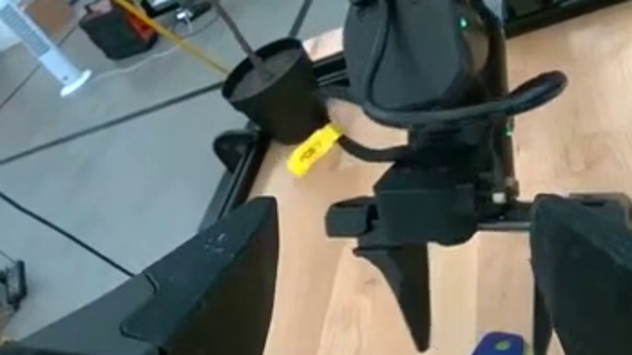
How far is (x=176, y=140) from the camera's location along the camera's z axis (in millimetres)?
3063

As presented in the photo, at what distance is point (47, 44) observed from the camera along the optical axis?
446.9cm

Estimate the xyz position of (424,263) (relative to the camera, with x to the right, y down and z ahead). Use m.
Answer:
(0.071, 0.056, 0.385)

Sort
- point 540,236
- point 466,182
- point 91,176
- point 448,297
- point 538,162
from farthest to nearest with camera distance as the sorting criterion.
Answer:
1. point 91,176
2. point 538,162
3. point 448,297
4. point 466,182
5. point 540,236

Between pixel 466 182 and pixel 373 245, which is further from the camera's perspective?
pixel 373 245

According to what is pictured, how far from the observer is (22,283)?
108.92 inches

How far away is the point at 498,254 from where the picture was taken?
0.48m

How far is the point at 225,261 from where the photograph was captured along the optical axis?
8.0 cm

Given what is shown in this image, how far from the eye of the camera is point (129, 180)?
9.868ft

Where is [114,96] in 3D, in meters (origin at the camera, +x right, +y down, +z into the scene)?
(-1.358, -0.552, 4.036)

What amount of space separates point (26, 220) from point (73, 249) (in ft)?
2.25

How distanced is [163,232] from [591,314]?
2.50 m

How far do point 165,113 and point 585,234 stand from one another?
344.6 centimetres

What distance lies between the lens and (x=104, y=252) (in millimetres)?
2625

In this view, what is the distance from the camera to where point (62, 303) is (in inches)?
98.73

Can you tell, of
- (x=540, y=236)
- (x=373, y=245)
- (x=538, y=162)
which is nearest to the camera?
(x=540, y=236)

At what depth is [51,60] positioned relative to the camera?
4.51 meters

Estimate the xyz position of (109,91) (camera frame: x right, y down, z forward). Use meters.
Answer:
(-1.440, -0.608, 4.166)

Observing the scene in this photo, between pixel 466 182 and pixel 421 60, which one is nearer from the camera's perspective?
pixel 421 60

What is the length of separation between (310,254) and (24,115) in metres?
4.85

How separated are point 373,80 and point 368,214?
0.374 feet

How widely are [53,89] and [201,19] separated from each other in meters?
1.52

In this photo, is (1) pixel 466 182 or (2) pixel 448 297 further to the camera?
(2) pixel 448 297
